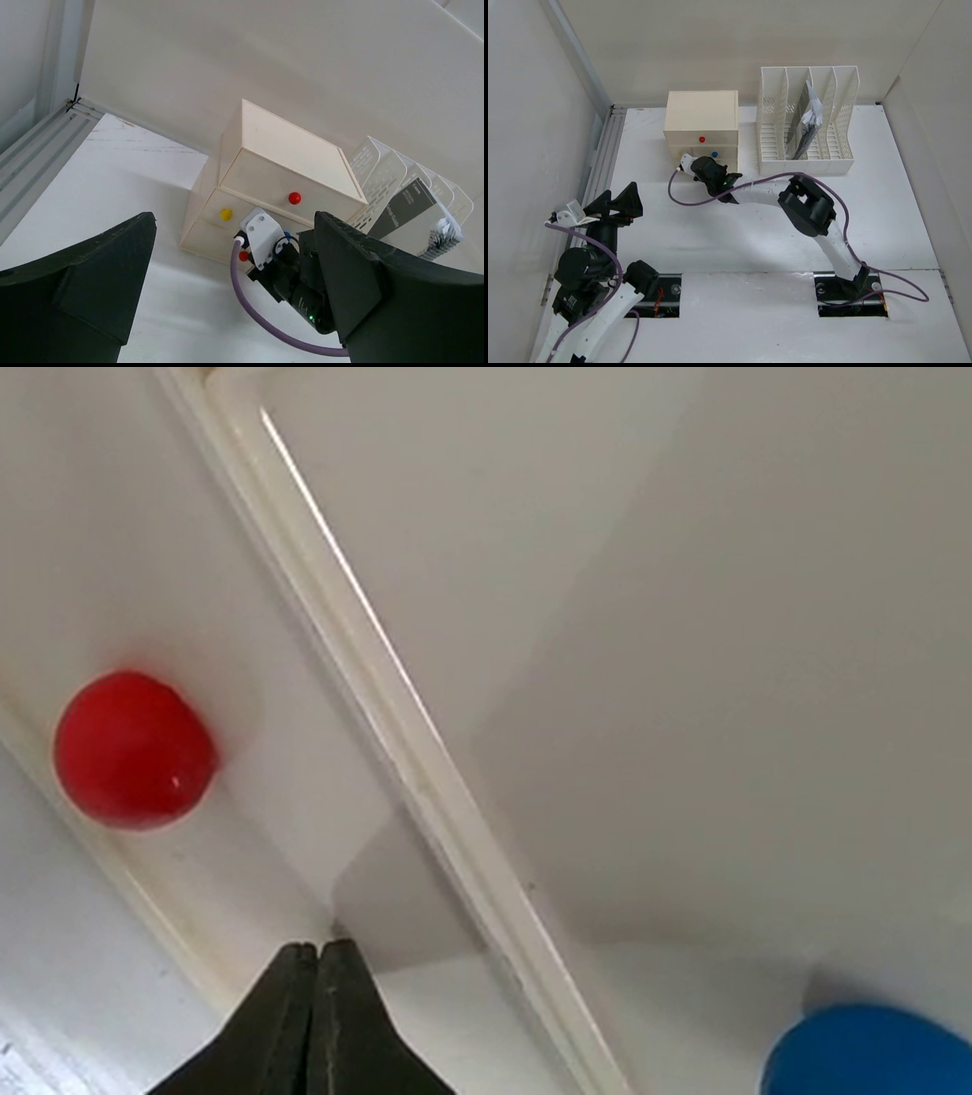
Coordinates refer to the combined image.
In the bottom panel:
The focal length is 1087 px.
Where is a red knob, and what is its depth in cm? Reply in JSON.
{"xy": [135, 748], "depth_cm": 12.2}
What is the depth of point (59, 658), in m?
0.14
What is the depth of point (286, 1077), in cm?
9.6
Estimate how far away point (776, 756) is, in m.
0.08
